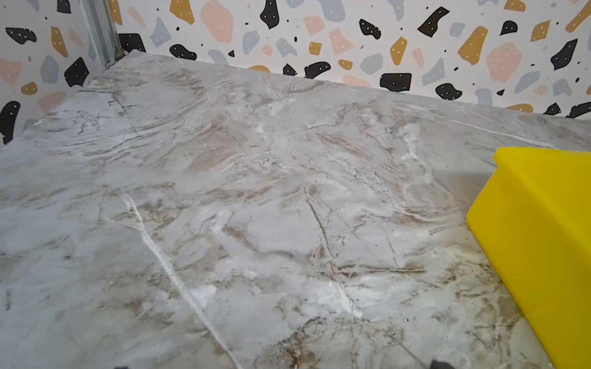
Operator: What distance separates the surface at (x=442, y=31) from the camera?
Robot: 20.4 in.
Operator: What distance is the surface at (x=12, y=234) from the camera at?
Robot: 9.0 in.
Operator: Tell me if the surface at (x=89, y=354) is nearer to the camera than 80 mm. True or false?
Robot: False.
